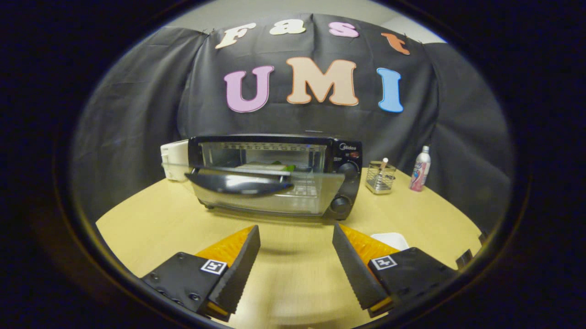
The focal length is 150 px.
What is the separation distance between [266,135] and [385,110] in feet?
2.29

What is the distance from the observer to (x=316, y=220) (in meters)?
0.31

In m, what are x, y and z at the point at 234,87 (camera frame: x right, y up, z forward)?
(-0.348, 0.530, 0.659)

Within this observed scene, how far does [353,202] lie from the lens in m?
0.27

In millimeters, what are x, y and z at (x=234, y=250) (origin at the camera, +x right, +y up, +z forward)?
(-47, -69, 91)

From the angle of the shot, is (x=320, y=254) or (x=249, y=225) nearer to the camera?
(x=320, y=254)

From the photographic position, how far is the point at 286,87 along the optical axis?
631 millimetres

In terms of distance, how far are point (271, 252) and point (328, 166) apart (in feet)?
0.65

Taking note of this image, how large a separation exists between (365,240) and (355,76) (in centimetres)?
80.6

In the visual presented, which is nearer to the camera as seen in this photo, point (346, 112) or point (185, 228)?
point (185, 228)

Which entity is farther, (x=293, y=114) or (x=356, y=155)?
(x=293, y=114)

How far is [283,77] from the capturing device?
0.61m

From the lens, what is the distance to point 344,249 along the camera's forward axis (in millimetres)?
101

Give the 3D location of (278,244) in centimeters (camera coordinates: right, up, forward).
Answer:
(-3.3, -15.4, 23.9)

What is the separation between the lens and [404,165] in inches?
28.28

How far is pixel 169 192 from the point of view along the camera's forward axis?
37.5 cm

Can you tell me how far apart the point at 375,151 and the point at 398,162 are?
6.94 inches

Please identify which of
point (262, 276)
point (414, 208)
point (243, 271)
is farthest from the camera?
point (414, 208)

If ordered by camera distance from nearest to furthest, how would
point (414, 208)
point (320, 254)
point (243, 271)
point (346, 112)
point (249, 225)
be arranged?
point (243, 271)
point (320, 254)
point (249, 225)
point (414, 208)
point (346, 112)

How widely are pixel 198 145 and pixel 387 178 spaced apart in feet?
1.73

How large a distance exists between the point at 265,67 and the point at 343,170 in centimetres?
76.0

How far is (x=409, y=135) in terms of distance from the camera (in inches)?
25.45

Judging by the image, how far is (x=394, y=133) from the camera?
25.91 inches
